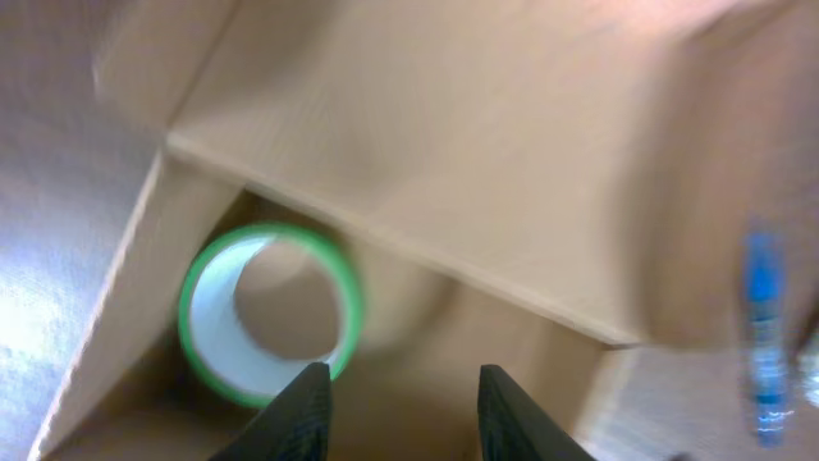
Query: If a cursor moved straight across the picture from left to right, would it pass the green tape roll at (x=239, y=369) before the blue pen at (x=763, y=264)?
Result: yes
Query: Suppose the green tape roll at (x=239, y=369) gets towed away from the blue pen at (x=763, y=264). Which side of the green tape roll at (x=239, y=369) is at the front, right or left?
Result: left
